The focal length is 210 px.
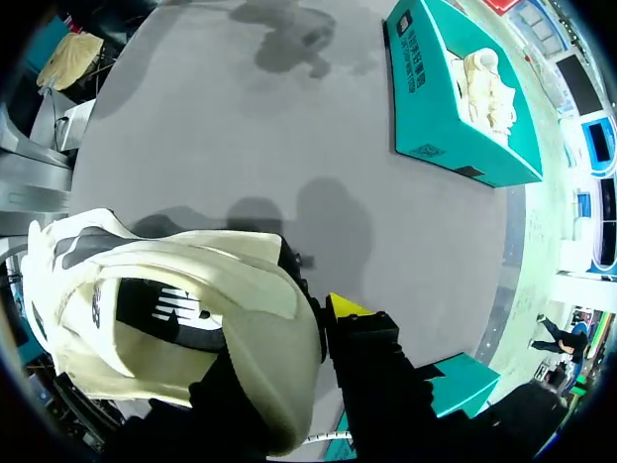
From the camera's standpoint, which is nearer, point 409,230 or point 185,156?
point 185,156

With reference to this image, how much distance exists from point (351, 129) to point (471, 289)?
0.396 metres

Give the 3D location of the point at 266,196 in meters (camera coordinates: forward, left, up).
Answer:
(0.269, 0.054, 0.045)

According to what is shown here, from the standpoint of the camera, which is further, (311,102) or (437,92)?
(311,102)

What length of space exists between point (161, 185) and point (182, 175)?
0.126 ft

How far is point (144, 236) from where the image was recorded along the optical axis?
0.246 meters

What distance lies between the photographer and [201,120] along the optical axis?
24.8cm

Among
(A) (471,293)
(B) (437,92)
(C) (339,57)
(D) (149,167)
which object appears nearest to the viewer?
(B) (437,92)

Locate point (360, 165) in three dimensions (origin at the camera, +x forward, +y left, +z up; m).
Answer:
(0.283, -0.075, 0.094)

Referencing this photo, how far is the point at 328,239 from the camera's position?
28.3 centimetres

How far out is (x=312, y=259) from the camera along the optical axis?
0.282 meters

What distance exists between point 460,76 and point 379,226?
1.318ft

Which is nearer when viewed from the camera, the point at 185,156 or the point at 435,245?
the point at 185,156

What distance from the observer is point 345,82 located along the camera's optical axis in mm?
272

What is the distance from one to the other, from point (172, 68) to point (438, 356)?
767mm

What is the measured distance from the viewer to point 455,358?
32.6 centimetres

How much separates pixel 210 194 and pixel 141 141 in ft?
0.546

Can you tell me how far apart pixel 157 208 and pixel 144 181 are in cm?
5.2

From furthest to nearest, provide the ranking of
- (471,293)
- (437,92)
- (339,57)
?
(471,293)
(339,57)
(437,92)

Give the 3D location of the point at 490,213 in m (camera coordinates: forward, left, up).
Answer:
(0.328, -0.395, 0.031)

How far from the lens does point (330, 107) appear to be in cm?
27.2

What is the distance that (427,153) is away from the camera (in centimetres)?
25.9

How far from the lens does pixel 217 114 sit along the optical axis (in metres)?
0.250
